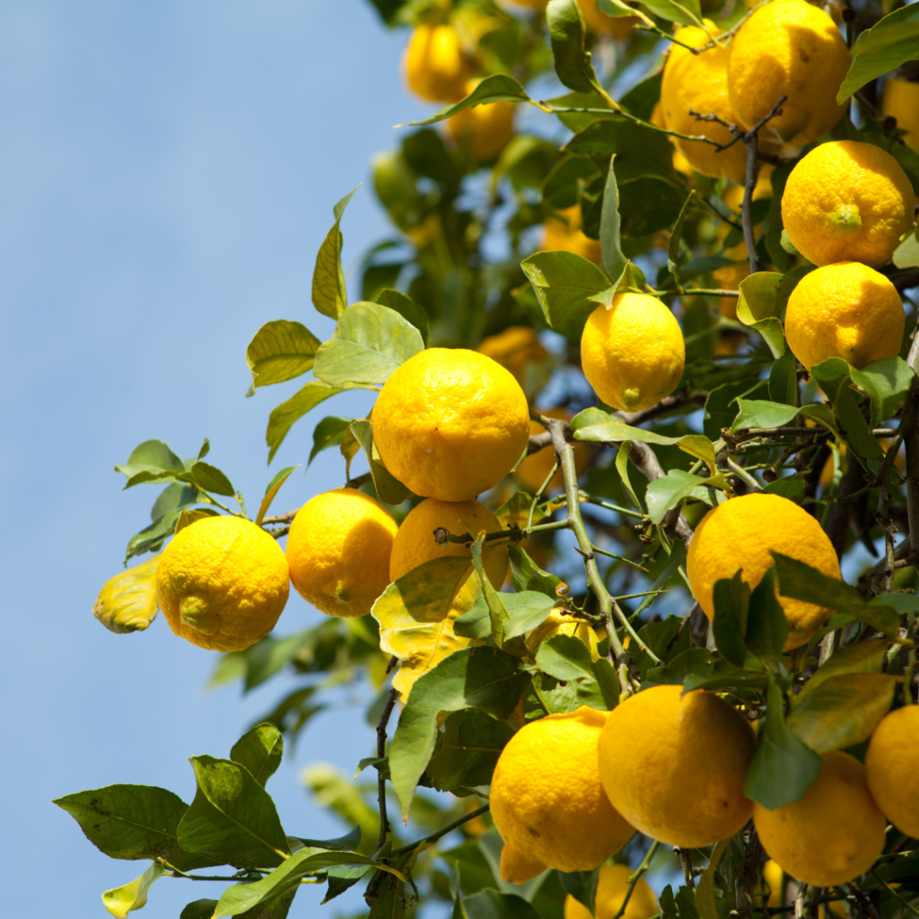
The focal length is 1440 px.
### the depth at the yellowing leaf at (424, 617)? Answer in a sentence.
The z-distance from the camera to the yellowing leaf at (424, 617) is 0.72 metres.

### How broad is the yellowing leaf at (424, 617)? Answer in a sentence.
The real-world width of the yellowing leaf at (424, 617) is close to 0.05 metres.

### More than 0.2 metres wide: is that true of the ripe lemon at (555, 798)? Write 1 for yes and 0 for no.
0

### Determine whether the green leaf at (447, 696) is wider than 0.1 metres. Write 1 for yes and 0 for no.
0

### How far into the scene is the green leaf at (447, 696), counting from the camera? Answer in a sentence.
In this image, the depth of the green leaf at (447, 696) is roughly 0.67 metres.

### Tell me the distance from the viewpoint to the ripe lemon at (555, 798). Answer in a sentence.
The z-distance from the camera to the ripe lemon at (555, 798) is 0.62 metres.

